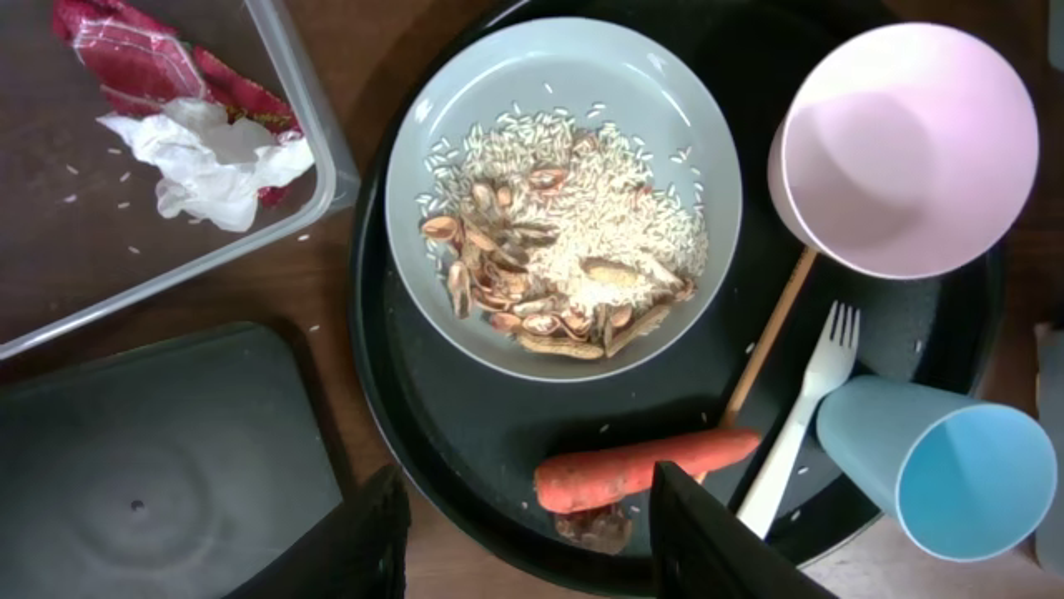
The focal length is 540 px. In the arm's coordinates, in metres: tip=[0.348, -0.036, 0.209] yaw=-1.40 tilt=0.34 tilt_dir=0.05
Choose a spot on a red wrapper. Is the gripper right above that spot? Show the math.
Red wrapper: pixel (135, 52)
Going straight down, the gripper lands at: (515, 316)
Gap right in the image ≈ -0.189 m
Gap up in the image ≈ 0.132 m
Image right, in the arm's axes = (cos(yaw), sin(yaw)) = (cos(-1.40), sin(-1.40)) = (0.170, -0.985)
Image up, in the arm's axes = (-sin(yaw), cos(yaw)) = (0.985, 0.170)
Move = gap right × image right + gap up × image up = -0.189 × (0.170, -0.985) + 0.132 × (0.985, 0.170) = (0.098, 0.209) m
New position = tip + move = (0.348, -0.036) + (0.098, 0.209) = (0.446, 0.173) m
Length of the move = √(0.098² + 0.209²) = 0.231 m
Lined up (within 0.02 m)? 0.231 ≥ 0.02, so no
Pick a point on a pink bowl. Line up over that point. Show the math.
Pink bowl: pixel (906, 140)
Going straight down, the gripper lands at: (515, 316)
Gap right in the image ≈ 0.215 m
Gap up in the image ≈ 0.099 m
Image right, in the arm's axes = (cos(yaw), sin(yaw)) = (cos(-1.40), sin(-1.40)) = (0.170, -0.985)
Image up, in the arm's axes = (-sin(yaw), cos(yaw)) = (0.985, 0.170)
Move = gap right × image right + gap up × image up = 0.215 × (0.170, -0.985) + 0.099 × (0.985, 0.170) = (0.134, -0.195) m
New position = tip + move = (0.348, -0.036) + (0.134, -0.195) = (0.482, -0.231) m
Length of the move = √(0.134² + (-0.195)²) = 0.237 m
Lined up before the move (within 0.02 m)? 0.237 ≥ 0.02, so no
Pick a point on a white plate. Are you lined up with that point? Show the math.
White plate: pixel (566, 185)
Going straight down, the gripper lands at: (515, 316)
Gap right in the image ≈ 0.026 m
Gap up in the image ≈ 0.071 m
Image right, in the arm's axes = (cos(yaw), sin(yaw)) = (cos(-1.40), sin(-1.40)) = (0.170, -0.985)
Image up, in the arm's axes = (-sin(yaw), cos(yaw)) = (0.985, 0.170)
Move = gap right × image right + gap up × image up = 0.026 × (0.170, -0.985) + 0.071 × (0.985, 0.170) = (0.074, -0.014) m
New position = tip + move = (0.348, -0.036) + (0.074, -0.014) = (0.422, -0.050) m
Length of the move = √(0.074² + (-0.014)²) = 0.075 m
Lined up (within 0.02 m)? 0.075 ≥ 0.02, so no
